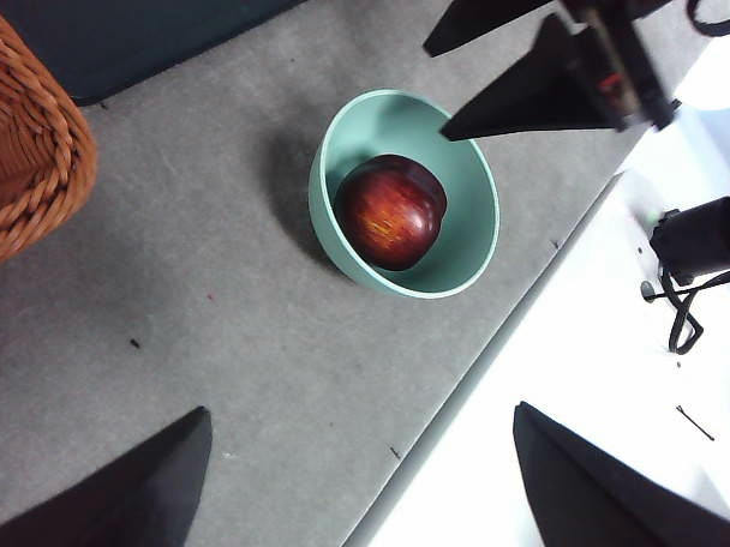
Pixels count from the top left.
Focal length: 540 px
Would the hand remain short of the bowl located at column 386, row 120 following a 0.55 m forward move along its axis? No
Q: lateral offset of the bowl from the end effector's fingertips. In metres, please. Right by 0.012 m
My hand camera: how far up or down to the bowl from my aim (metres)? Up by 0.051 m
